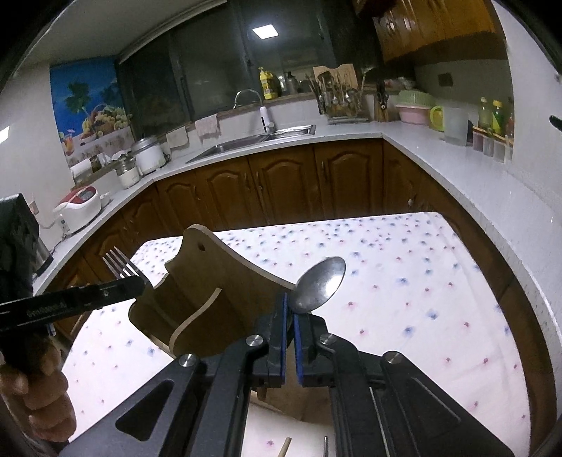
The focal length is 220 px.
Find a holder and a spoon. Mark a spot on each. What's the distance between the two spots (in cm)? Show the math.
Holder: at (218, 292), depth ≈ 15.4 cm
Spoon: at (320, 285), depth ≈ 10.3 cm
Gap in the image plane ≈ 6.9 cm
Depth gap = 15.4 − 10.3 = 5.1 cm
Straight-line distance = √(gap in the image plane² + depth gap²) = √(6.9² + 5.1²) = 8.6 cm
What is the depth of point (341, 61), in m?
1.173
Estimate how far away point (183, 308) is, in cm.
18.6
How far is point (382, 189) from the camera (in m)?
1.082
